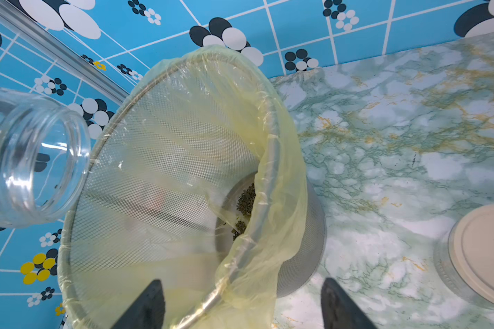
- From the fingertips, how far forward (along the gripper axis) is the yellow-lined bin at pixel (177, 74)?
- approximately 0.24 metres
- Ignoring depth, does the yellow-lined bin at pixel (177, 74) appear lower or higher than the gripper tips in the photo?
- higher
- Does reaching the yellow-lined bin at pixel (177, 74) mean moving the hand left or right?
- left
